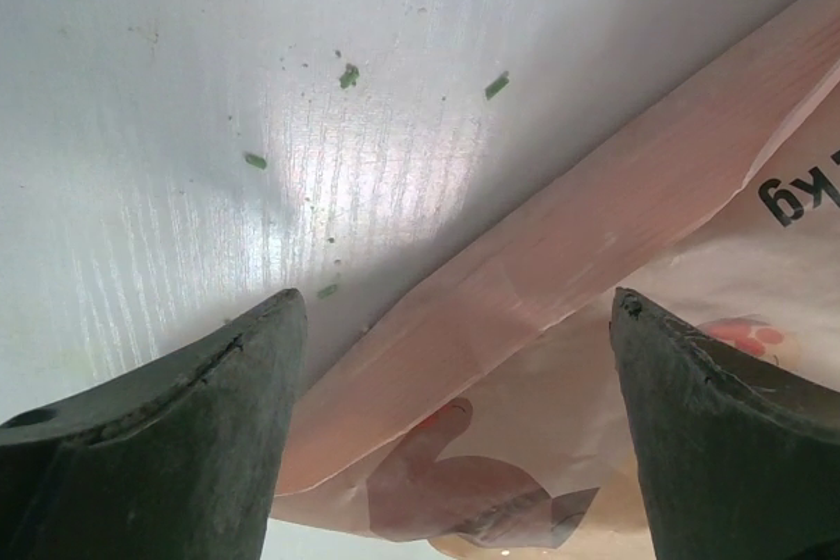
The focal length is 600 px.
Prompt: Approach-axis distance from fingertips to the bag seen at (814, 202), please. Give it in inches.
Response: 0.4 in.

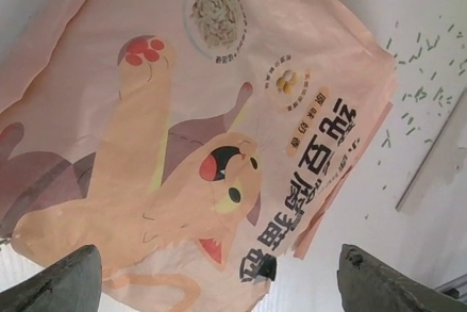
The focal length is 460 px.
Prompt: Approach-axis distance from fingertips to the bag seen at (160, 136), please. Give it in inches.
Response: 4.1 in.

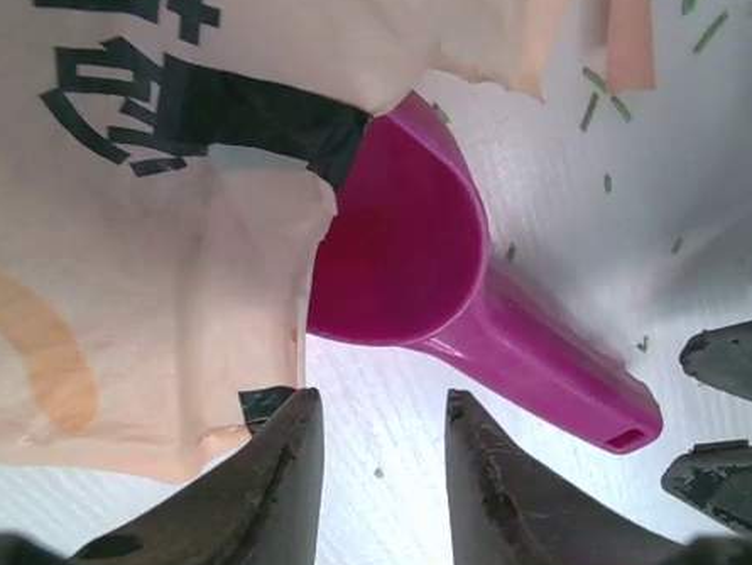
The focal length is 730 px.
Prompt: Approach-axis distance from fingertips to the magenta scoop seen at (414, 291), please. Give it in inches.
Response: 1.2 in.

